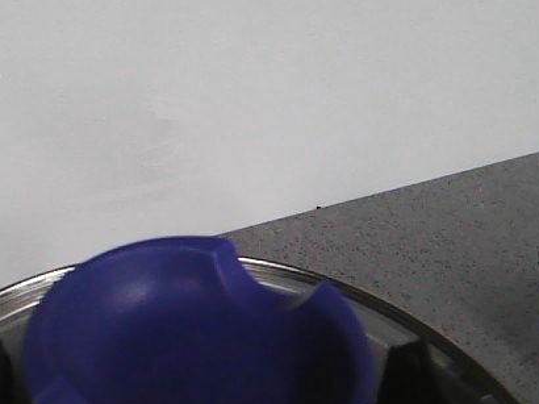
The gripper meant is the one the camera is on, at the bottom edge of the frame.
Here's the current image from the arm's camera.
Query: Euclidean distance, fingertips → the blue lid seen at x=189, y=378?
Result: about 0.1 inches
